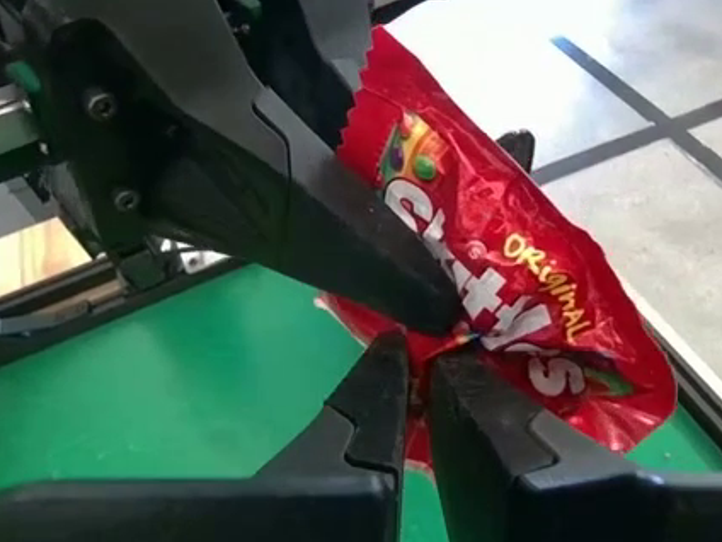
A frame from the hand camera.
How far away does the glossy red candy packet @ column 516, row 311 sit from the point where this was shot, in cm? 9.1 centimetres.
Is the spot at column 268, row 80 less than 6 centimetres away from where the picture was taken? No.
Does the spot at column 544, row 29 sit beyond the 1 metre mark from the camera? Yes.
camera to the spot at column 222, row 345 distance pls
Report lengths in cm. 52.2 centimetres.
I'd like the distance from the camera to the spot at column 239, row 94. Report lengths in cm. 9.6 centimetres.
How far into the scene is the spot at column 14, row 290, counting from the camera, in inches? 22.6 inches.
